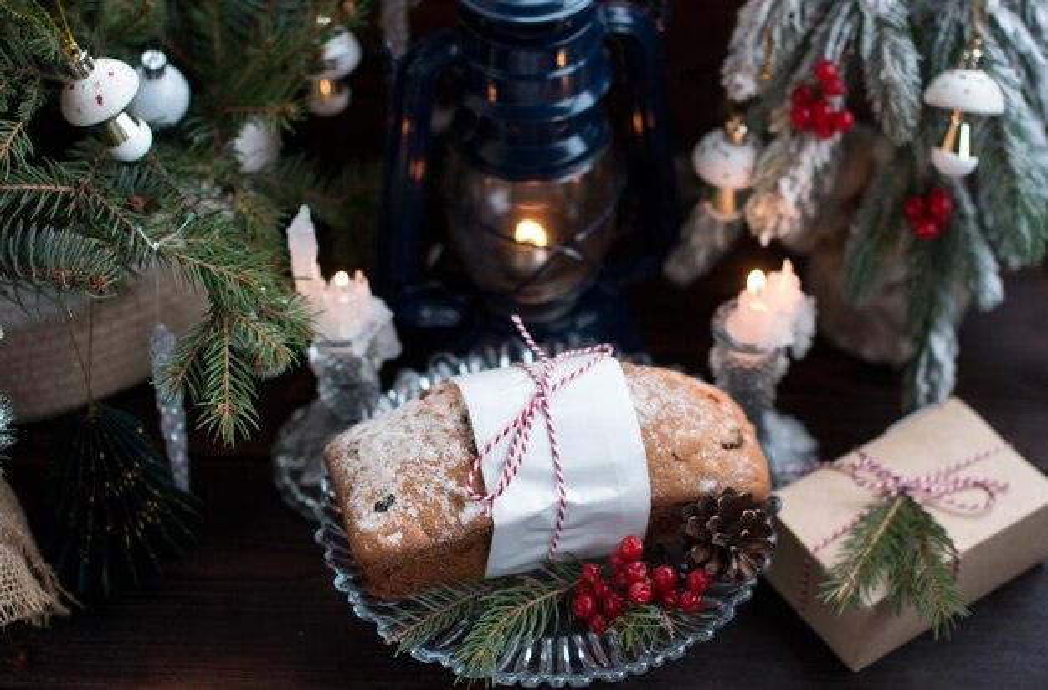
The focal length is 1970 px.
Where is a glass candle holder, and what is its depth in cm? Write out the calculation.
Position in the image: (759, 397)
Endpoints: (715, 312), (801, 473)
Apparent size = √((801 - 715)² + (473 - 312)²) = 183 px
Real size ≈ 11.0 cm
Depth = focal length · real size / apparent size = 1970 · 11.0 / 183 = 118.4 cm
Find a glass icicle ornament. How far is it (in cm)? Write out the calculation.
Position in the image: (169, 406)
Endpoints: (158, 324), (183, 489)
Apparent size = √((183 - 158)² + (489 - 324)²) = 167 px
Real size ≈ 9.8 cm
Depth = focal length · real size / apparent size = 1970 · 9.8 / 167 = 115.6 cm
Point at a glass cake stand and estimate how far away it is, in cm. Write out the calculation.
Position in the image: (553, 647)
Endpoints: (325, 479), (657, 667)
Apparent size = √((657 - 325)² + (667 - 479)²) = 382 px
Real size ≈ 20.5 cm
Depth = focal length · real size / apparent size = 1970 · 20.5 / 382 = 105.7 cm
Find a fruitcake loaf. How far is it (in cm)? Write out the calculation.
Position in the image: (442, 451)
Endpoints: (342, 508), (754, 434)
Apparent size = √((754 - 342)² + (508 - 434)²) = 419 px
Real size ≈ 22.9 cm
Depth = focal length · real size / apparent size = 1970 · 22.9 / 419 = 107.7 cm
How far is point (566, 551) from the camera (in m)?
1.087
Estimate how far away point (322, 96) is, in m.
1.213
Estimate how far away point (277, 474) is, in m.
1.219
